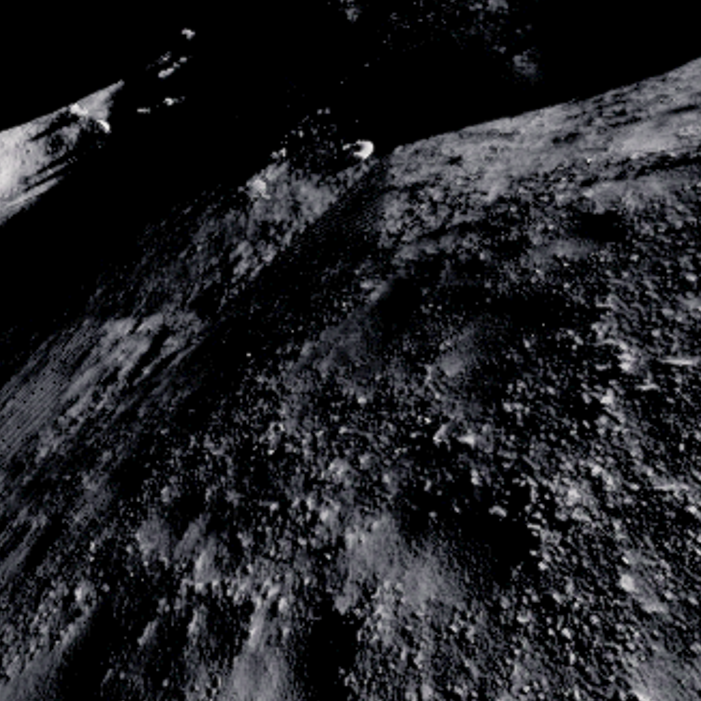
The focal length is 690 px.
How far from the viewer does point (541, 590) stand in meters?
3.23

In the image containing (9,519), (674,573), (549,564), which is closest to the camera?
(674,573)

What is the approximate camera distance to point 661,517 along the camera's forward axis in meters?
3.21

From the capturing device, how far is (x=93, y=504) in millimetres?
6713

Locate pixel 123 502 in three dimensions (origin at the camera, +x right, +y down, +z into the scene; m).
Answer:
(-2.08, 1.38, 6.29)

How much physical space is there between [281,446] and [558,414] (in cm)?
233

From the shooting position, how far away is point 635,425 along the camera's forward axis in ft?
12.4

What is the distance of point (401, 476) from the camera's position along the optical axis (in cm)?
445

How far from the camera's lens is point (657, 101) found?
8672mm

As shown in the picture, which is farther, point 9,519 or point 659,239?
point 9,519

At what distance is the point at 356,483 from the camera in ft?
15.2

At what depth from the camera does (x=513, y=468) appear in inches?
157

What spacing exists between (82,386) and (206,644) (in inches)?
323

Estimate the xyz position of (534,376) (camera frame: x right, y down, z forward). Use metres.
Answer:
(1.22, 0.16, 4.60)

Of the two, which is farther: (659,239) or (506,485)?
(659,239)

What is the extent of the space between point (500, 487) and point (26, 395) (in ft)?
38.2

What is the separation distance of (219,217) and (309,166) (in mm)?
2447

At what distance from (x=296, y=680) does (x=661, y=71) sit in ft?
33.6

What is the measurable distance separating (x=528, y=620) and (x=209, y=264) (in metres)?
11.7

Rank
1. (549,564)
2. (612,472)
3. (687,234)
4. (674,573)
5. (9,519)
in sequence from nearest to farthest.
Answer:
(674,573) → (549,564) → (612,472) → (687,234) → (9,519)

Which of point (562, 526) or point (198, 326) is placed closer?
point (562, 526)

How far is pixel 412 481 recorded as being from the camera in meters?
4.36

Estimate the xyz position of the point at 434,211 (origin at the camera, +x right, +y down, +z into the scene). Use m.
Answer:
(1.08, -1.83, 8.87)
